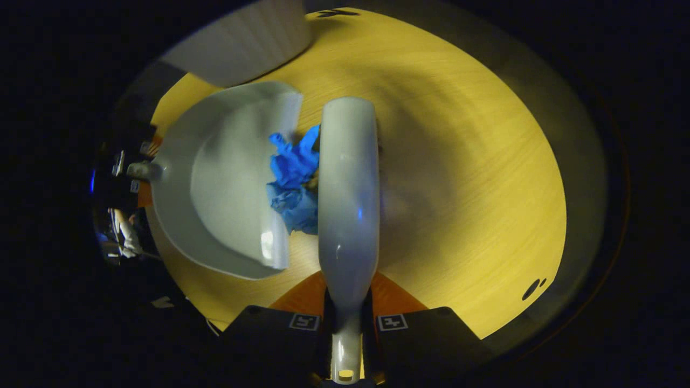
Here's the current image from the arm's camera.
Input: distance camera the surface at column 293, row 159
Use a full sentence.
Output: The camera is separated from the surface at column 293, row 159 by 0.125 metres.
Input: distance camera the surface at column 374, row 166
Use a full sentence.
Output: The camera is separated from the surface at column 374, row 166 by 0.093 metres.
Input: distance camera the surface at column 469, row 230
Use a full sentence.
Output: The camera is separated from the surface at column 469, row 230 by 0.130 metres.
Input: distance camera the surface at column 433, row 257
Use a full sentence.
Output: The camera is separated from the surface at column 433, row 257 by 0.135 metres.
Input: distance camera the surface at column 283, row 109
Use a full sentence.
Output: The camera is separated from the surface at column 283, row 109 by 0.141 metres.
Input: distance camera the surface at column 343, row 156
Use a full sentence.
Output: The camera is separated from the surface at column 343, row 156 by 0.090 metres.
